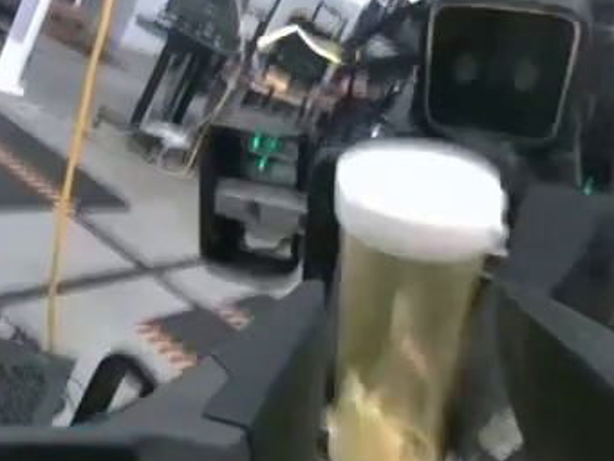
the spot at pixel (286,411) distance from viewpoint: 7.6 centimetres
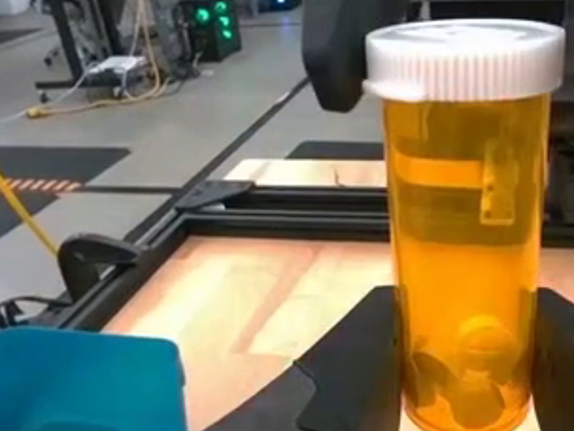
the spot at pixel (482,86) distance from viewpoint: 7.0 centimetres
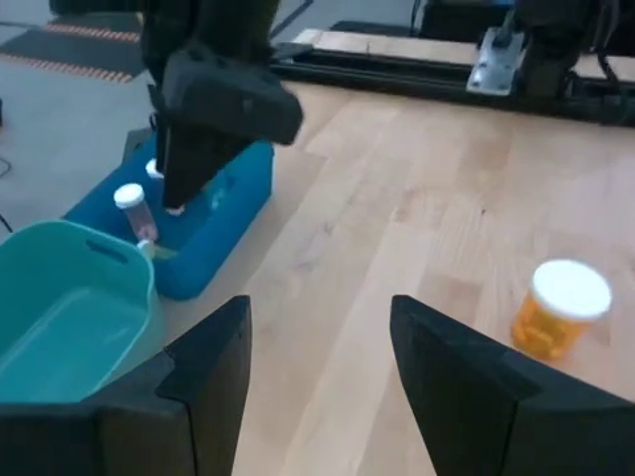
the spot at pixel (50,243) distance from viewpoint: 34.1 centimetres
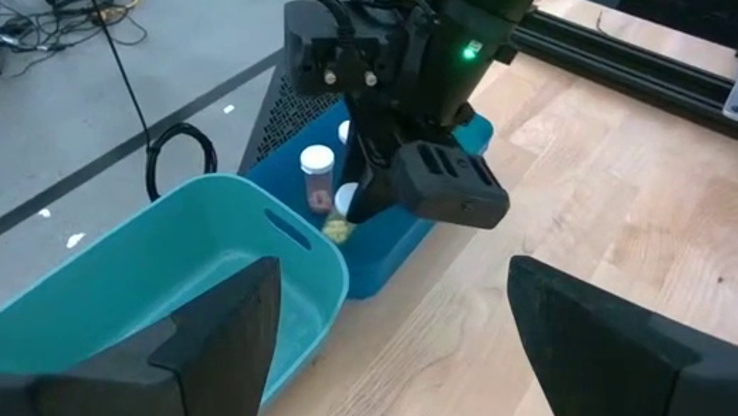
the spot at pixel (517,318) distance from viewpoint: 10.4 centimetres
